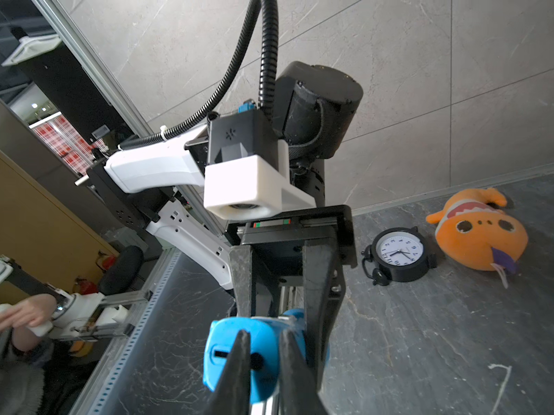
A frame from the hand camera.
Which is the far one, the orange plush at x=481, y=229 or point x=76, y=74?
A) point x=76, y=74 B) the orange plush at x=481, y=229
A
Is point x=526, y=393 located more distant from the camera compared to point x=233, y=323?
A) No B) Yes
B
Looking at this photo, what's the depth of point x=454, y=315?
A) 40.4 centimeters B) 60.9 centimeters
A
What's the depth of point x=132, y=59 in this frame?
A) 54.5 centimeters B) 31.0 centimeters
A
Please compare point x=241, y=325 and point x=313, y=288 and say which is nearer to the camera.
A) point x=313, y=288 B) point x=241, y=325
B
How much distance lies between point x=313, y=288 and the orange plush at x=481, y=229, point to point?
A) 40.0 centimeters B) 132.9 centimeters C) 72.9 centimeters D) 242.2 centimeters
A
How distant is point x=233, y=323 from point x=76, y=74?
A) 84.0 centimeters B) 40.5 centimeters C) 120.9 centimeters D) 58.3 centimeters
A
In three-dimensional space, how far apart are point x=454, y=315 and point x=526, y=393?
A) 10.8 centimeters B) 17.2 centimeters
A
